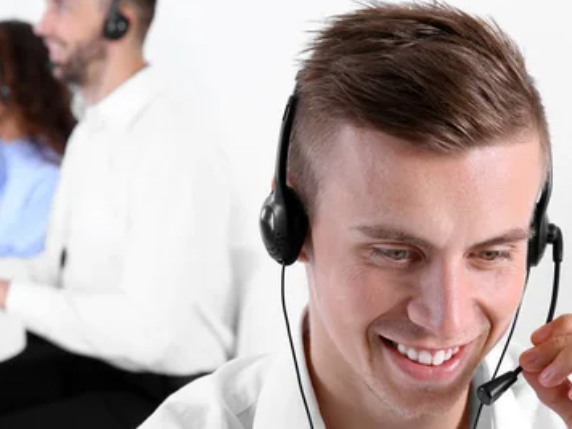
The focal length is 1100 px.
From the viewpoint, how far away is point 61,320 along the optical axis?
1.55m

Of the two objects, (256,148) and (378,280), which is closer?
(378,280)

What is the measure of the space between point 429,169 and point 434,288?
0.08 meters

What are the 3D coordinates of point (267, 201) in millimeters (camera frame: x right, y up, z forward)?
(-14, 10, 813)

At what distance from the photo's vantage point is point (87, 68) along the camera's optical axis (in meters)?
1.75

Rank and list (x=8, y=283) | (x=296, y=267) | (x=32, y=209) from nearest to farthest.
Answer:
(x=296, y=267) < (x=8, y=283) < (x=32, y=209)

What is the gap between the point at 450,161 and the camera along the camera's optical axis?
71 centimetres

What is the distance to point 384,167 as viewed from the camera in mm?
722

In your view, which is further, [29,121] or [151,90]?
[29,121]

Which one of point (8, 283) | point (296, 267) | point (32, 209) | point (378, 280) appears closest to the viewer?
point (378, 280)

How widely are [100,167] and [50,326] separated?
0.27 meters

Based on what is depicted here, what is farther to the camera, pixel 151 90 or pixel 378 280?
pixel 151 90

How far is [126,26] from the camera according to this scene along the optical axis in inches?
65.6

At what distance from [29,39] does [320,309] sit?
4.45ft

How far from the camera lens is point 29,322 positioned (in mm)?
1563

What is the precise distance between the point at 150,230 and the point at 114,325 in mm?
140

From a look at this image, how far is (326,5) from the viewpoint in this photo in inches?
46.8

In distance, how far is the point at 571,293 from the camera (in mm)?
1198

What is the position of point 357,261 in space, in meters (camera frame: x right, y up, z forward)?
(0.05, -0.03, 0.75)

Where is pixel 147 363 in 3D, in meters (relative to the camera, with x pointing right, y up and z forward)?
(-0.20, -0.21, 1.55)

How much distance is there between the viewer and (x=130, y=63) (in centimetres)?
168

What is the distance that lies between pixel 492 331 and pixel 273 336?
72 cm

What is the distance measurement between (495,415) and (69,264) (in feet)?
3.36
